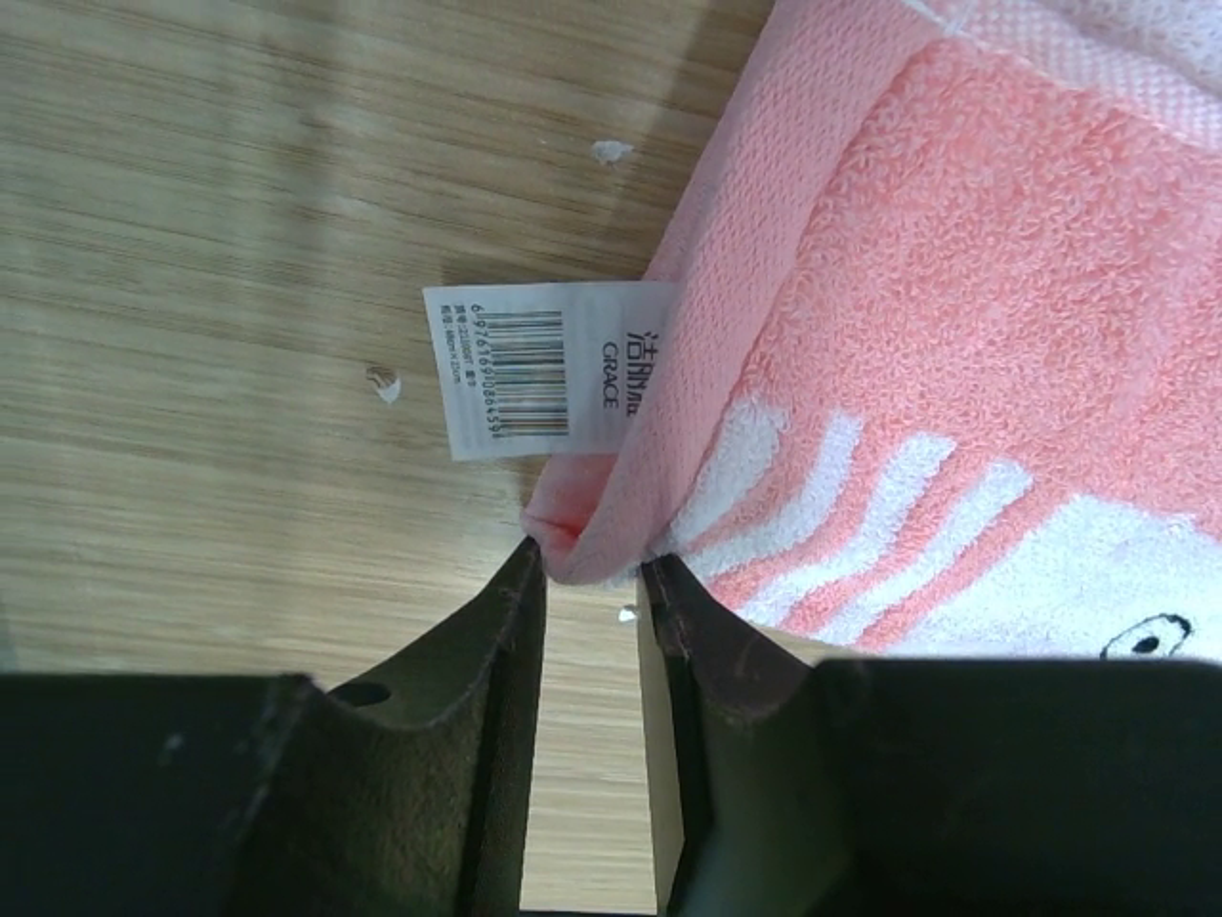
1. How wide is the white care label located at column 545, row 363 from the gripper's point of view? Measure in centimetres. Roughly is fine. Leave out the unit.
3
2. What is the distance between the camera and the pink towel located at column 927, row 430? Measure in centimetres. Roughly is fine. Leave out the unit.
12
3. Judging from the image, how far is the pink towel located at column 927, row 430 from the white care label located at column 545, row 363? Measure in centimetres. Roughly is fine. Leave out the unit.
6
